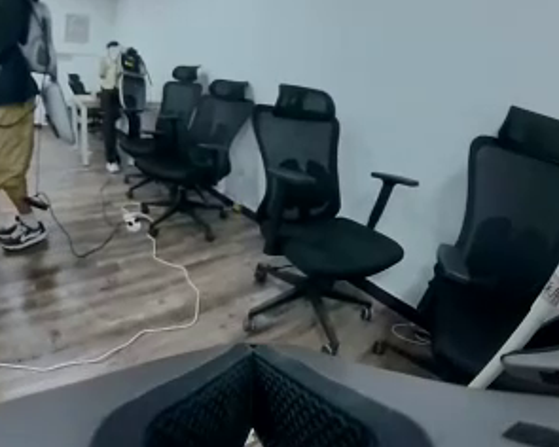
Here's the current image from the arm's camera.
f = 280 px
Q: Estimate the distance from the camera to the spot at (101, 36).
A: The camera is separated from the spot at (101, 36) by 424 centimetres.
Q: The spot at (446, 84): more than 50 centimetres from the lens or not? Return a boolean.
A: true
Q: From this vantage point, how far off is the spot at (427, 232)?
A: The image puts the spot at (427, 232) at a depth of 137 centimetres.
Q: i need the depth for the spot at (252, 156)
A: The spot at (252, 156) has a depth from the camera of 221 centimetres.
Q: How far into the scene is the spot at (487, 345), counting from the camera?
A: The distance between the camera and the spot at (487, 345) comes out to 74 centimetres.
